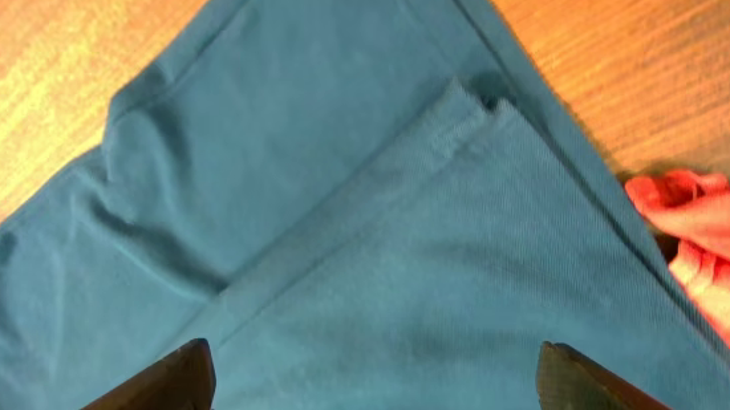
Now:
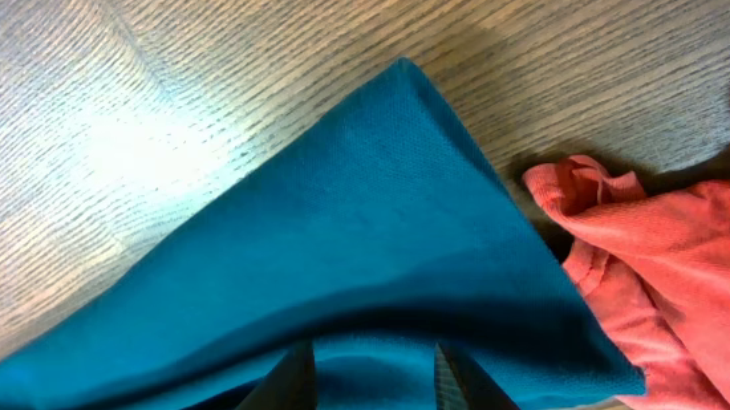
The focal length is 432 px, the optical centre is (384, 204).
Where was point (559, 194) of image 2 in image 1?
[657, 197]
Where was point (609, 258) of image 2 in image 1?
[717, 260]
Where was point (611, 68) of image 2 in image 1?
[692, 102]
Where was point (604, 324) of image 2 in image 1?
[716, 330]
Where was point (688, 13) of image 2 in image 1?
out of view
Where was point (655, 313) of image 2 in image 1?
out of view
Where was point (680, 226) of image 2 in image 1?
out of view
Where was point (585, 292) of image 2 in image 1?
[692, 293]
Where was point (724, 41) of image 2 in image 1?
out of view
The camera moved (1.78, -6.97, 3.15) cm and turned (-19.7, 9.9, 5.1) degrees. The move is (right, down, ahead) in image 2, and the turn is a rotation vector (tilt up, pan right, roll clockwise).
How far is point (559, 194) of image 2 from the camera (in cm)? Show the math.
Same point in image 1: (657, 197)
Lens distortion: small
Without the rotation = (657, 197) rotated by (19.7, -9.9, -5.1) degrees = (569, 28)
Shift in y = 28 − 194 = -166 px
Pixels from centre = 28 − 204 = -176 px
Depth = (focal length × move down − pixels from centre × move ahead) ÷ shift = (432 × (-6.97) − (-176) × 3.15) ÷ (-166) = (-3011.04 − (-554.4)) ÷ (-166) = -2456.64 ÷ (-166) = 14.8 cm
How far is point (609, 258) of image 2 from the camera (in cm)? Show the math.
Same point in image 1: (717, 260)
Lens distortion: small
Without the rotation = (717, 260) rotated by (19.7, -9.9, -5.1) degrees = (614, 87)
Shift in y = 87 − 258 = -171 px
Pixels from centre = 87 − 204 = -117 px
Depth = (focal length × move down − pixels from centre × move ahead) ÷ shift = (432 × (-6.97) − (-117) × 3.15) ÷ (-171) = (-3011.04 − (-368.55)) ÷ (-171) = -2642.49 ÷ (-171) = 15.5 cm
